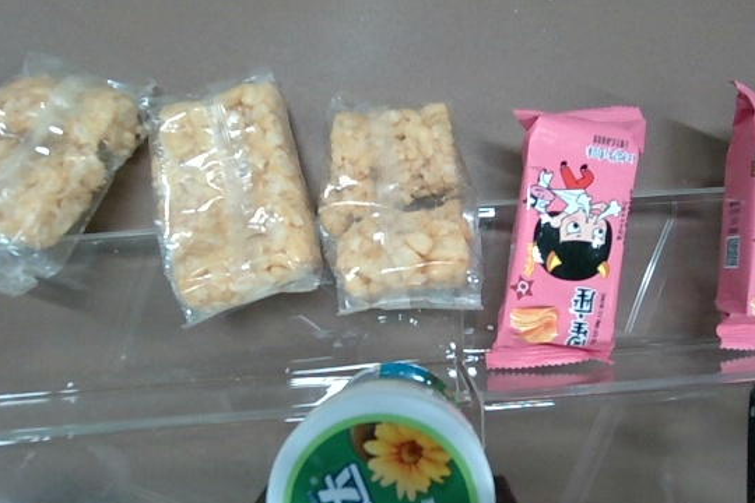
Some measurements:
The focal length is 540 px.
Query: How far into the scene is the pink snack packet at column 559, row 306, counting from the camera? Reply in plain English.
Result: About 0.23 m from the camera.
